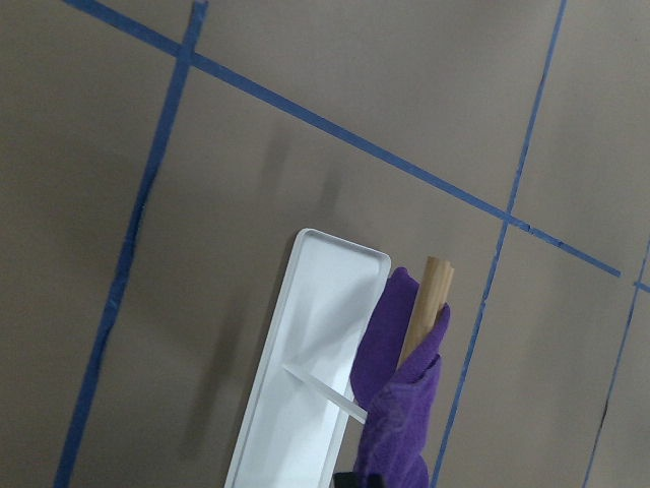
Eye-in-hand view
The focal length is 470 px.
how far away is the point at column 298, row 70 from the camera in this shot
(Unit: inches) Leave out the unit. -> 15.0
How far back from the lens is the point at column 585, row 348 in inches? Leave out the unit. -> 27.0
For this image, determine the depth of the point at column 77, row 75. (Unit: inches) Leave out the unit. -> 11.6
Give me the depth of the point at column 203, row 314. (Unit: inches) Leave out the unit. -> 14.3
How far away does the point at column 574, row 416 sit from the point where this was shot in inches? Leave out the unit. -> 27.3
